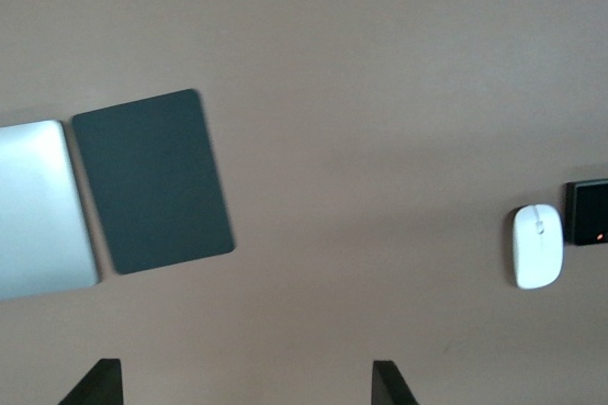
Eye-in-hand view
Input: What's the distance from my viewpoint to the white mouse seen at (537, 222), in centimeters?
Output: 53.5 cm
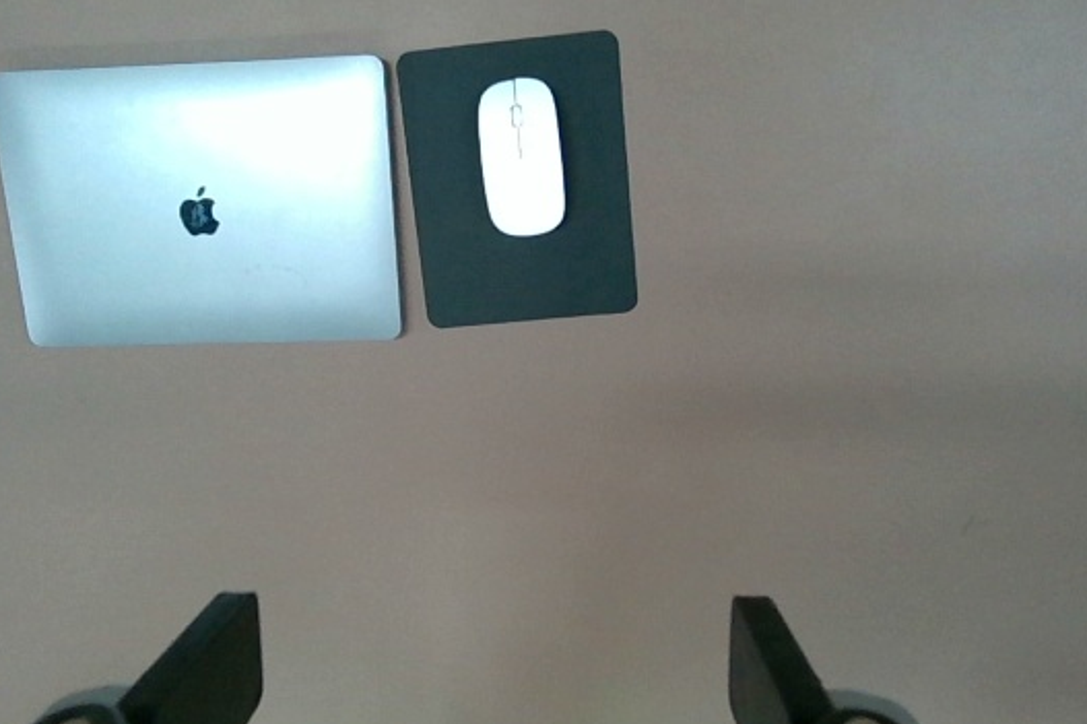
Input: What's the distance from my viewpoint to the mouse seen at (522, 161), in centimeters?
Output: 58.4 cm
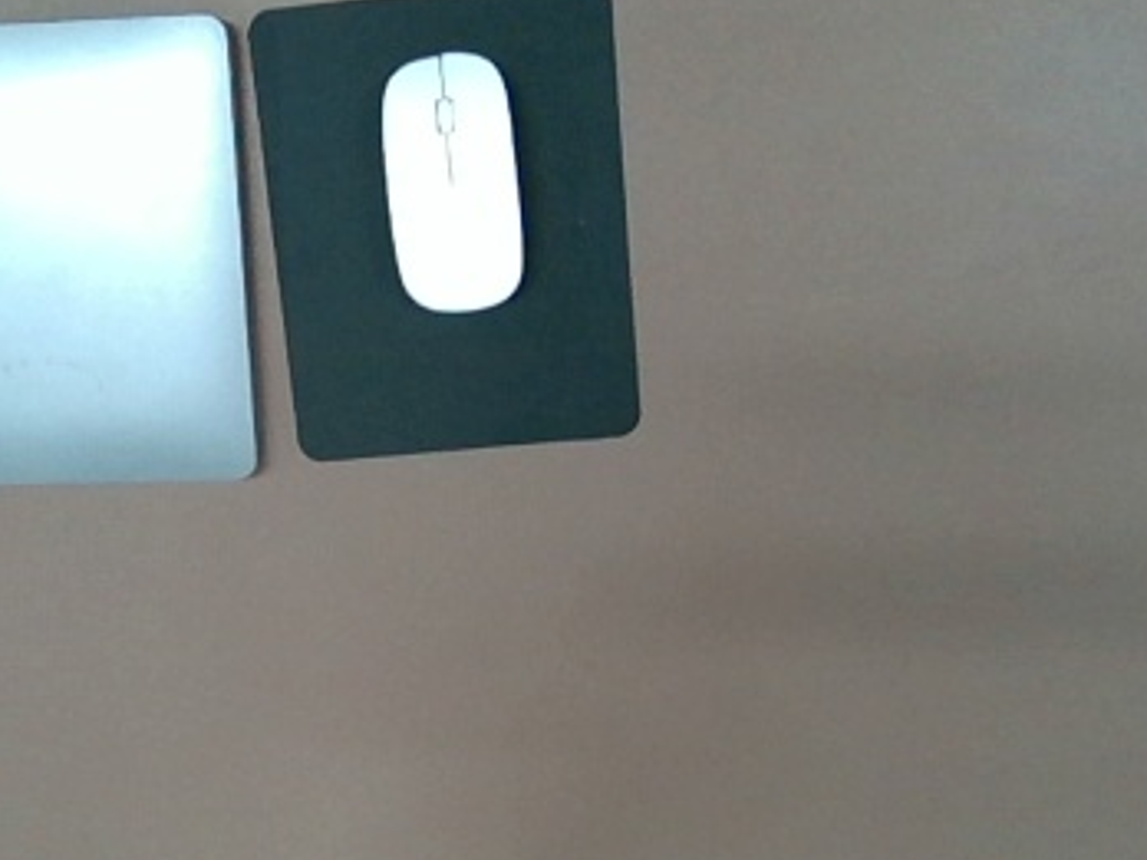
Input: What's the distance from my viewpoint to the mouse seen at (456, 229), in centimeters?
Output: 57.7 cm
